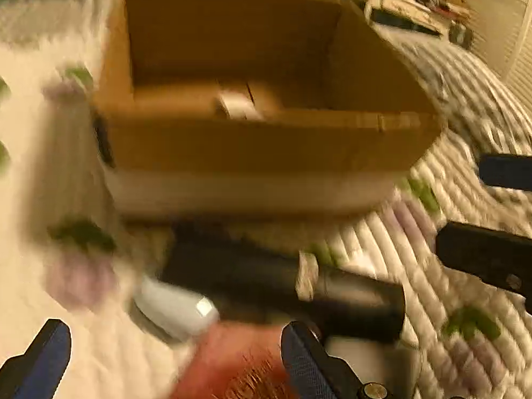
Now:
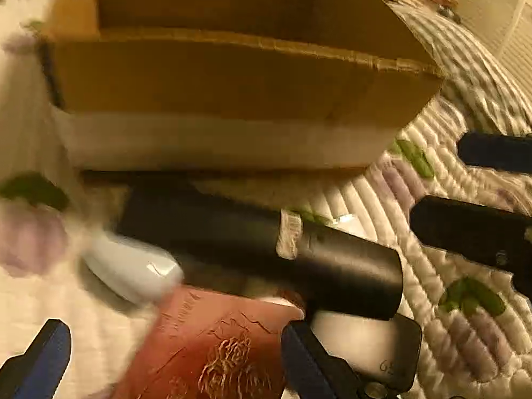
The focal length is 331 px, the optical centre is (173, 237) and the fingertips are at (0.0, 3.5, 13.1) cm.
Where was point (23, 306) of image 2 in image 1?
[81, 339]
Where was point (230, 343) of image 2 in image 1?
[256, 364]
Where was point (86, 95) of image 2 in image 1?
[132, 158]
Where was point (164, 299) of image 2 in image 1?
[202, 334]
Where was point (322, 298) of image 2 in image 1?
[334, 325]
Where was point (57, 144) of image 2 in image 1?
[103, 191]
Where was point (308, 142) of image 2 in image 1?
[324, 190]
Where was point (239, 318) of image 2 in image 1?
[264, 344]
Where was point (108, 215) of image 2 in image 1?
[152, 261]
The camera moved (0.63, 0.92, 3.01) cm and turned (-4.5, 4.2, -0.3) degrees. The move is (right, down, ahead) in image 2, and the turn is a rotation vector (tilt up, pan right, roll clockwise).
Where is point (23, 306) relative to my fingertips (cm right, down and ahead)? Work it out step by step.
Same point in image 1: (81, 339)
Lens distortion: too large to triangulate
Depth by eye ≈ 14.6 cm
Right of the camera ≈ -7.3 cm
Down from the camera ≈ 3.4 cm
Offset = (right, down, depth) - fingertips = (-7.3, 3.4, 14.6) - (0.0, 3.5, 13.1) = (-7.3, -0.1, 1.5) cm
Between the fingers? no
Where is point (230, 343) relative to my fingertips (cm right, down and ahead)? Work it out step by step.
Same point in image 1: (256, 364)
Lens distortion: too large to triangulate
Depth by eye ≈ 12.7 cm
Right of the camera ≈ 2.3 cm
Down from the camera ≈ 4.3 cm
Offset = (right, down, depth) - fingertips = (2.3, 4.3, 12.7) - (0.0, 3.5, 13.1) = (2.3, 0.8, -0.4) cm
Between the fingers? maybe
